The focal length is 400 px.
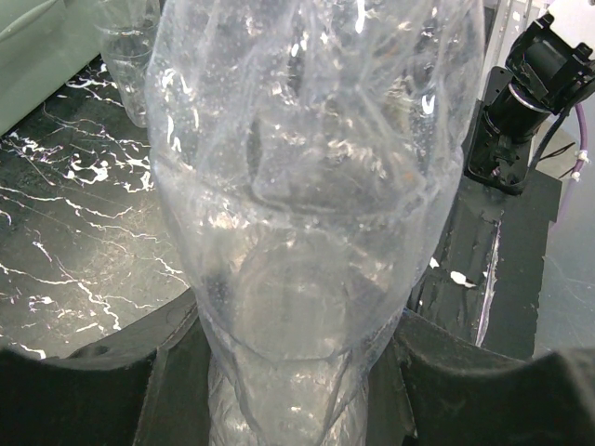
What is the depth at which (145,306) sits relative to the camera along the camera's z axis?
35.8 centimetres

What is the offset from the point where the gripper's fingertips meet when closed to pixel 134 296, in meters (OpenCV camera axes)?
(-0.144, 0.048, 0.211)

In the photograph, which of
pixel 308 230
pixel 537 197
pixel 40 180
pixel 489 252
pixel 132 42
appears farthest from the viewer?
pixel 537 197

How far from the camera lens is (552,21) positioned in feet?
1.250

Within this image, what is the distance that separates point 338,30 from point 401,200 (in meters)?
0.032

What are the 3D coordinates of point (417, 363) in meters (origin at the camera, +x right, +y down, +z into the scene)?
(0.020, 0.023, 0.067)

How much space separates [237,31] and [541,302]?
44.4 centimetres

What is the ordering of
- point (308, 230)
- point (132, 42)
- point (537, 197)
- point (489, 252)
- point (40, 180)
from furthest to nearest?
point (537, 197) > point (489, 252) > point (40, 180) > point (132, 42) > point (308, 230)

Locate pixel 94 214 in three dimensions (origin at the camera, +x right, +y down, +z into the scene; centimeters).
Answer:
(-19.9, -0.9, 39.1)

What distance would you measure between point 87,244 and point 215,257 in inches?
13.96

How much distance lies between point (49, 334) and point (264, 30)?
360mm

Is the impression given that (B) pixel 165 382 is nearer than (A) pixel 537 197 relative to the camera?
Yes

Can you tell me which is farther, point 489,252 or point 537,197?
point 537,197

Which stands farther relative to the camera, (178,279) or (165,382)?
(178,279)

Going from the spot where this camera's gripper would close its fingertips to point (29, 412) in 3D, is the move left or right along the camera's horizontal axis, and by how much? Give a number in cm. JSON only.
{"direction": "left", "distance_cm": 2.4}

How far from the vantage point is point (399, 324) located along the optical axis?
0.296 feet

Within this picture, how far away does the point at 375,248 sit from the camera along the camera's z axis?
0.075m

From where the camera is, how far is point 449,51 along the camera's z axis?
0.072m

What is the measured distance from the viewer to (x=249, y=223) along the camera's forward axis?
0.070 m

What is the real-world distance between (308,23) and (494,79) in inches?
22.07

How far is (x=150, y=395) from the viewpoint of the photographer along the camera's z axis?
0.065 metres

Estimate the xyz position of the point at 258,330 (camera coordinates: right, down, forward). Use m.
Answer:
(-0.007, 0.020, 0.076)

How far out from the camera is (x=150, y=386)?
65 millimetres

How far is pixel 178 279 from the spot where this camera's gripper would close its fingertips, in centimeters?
25.0

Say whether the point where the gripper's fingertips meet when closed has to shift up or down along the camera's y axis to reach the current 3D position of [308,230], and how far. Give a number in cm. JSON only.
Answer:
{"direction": "up", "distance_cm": 1.8}

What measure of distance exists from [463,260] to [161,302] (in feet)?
1.008

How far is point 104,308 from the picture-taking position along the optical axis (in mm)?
352
